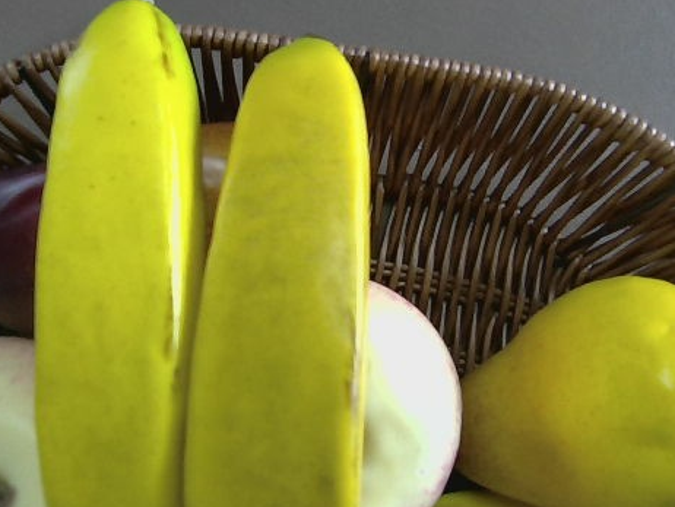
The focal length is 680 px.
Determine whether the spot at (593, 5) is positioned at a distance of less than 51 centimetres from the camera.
Yep.
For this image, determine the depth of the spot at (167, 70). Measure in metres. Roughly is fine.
0.16 metres.
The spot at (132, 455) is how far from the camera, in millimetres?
145 millimetres.
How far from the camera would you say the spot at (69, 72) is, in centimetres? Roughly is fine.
16 centimetres.
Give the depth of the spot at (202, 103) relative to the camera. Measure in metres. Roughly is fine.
0.22 metres.
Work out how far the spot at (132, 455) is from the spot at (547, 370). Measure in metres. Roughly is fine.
0.12 metres.
